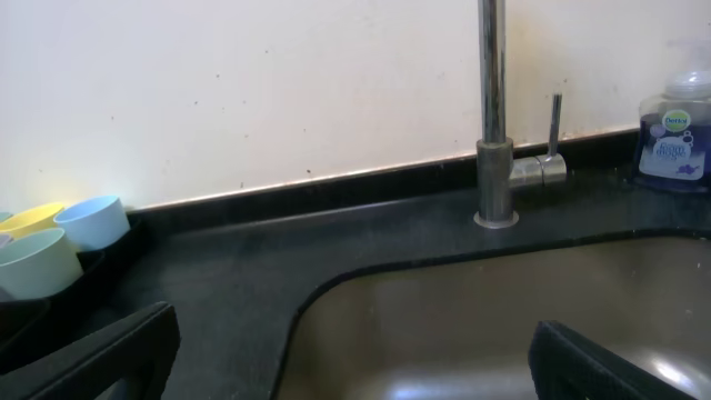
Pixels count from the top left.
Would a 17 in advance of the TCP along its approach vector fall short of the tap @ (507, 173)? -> no
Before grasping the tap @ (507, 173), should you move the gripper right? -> yes
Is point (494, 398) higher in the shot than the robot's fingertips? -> no
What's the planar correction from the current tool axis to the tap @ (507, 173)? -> 6.3 in to the right and 3.2 in down
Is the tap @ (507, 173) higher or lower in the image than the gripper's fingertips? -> higher
